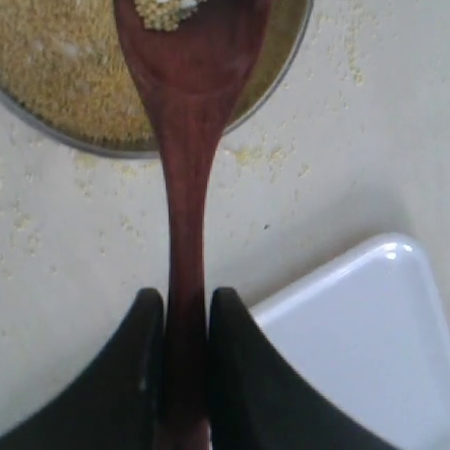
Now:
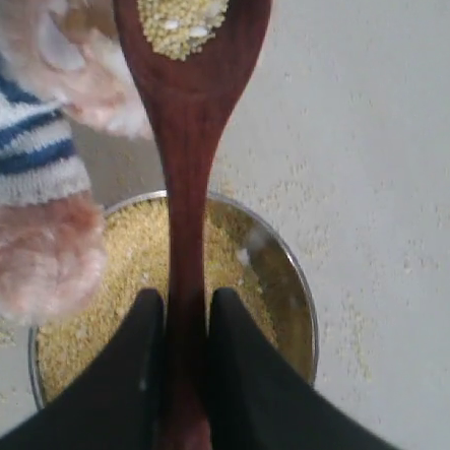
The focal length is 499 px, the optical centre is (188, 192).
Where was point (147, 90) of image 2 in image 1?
moved
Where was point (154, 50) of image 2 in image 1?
moved
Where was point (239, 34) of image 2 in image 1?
moved
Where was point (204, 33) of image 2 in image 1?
moved
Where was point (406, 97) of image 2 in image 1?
out of view
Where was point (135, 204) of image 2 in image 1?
out of view
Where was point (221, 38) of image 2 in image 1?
moved
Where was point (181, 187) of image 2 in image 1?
moved
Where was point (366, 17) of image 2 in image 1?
out of view
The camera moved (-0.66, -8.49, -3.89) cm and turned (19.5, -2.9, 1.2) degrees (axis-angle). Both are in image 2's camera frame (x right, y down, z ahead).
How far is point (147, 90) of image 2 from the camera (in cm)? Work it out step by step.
Match in image 1: it moved, so can't triangulate
Depth by eye: about 11.0 cm
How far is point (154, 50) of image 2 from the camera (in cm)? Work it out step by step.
Match in image 1: it moved, so can't triangulate
Depth by eye: about 11.0 cm
